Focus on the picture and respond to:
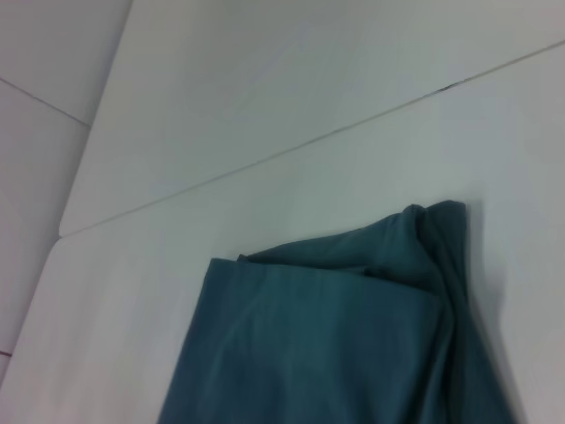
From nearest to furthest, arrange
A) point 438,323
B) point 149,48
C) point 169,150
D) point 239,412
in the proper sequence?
point 438,323, point 239,412, point 169,150, point 149,48

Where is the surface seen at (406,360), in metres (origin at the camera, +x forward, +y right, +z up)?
(0.386, 0.077, -0.092)

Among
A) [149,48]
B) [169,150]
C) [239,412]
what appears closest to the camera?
[239,412]

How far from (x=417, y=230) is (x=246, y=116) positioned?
0.32 metres

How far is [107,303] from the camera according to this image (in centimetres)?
75.3

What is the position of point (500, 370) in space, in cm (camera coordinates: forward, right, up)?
(34.2, 11.9, -8.7)

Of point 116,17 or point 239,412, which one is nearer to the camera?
point 239,412

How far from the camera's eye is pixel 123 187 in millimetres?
861

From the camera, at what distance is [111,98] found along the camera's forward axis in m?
1.06

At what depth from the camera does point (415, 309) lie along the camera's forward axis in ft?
1.30

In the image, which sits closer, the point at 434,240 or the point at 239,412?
the point at 434,240

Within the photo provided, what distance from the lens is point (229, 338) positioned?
1.713 ft

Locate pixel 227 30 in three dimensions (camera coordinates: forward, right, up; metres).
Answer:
(0.819, -0.071, 0.235)

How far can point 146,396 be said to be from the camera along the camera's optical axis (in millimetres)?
604

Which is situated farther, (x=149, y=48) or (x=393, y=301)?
(x=149, y=48)

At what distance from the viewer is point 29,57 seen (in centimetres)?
103.1

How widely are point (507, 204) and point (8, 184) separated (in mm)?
813

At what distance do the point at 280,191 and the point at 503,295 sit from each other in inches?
10.21

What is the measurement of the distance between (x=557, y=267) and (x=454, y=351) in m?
0.07

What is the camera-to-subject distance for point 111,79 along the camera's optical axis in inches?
43.47

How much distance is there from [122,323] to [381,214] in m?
0.37

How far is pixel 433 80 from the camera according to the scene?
0.48m

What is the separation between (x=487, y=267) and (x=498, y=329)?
40mm
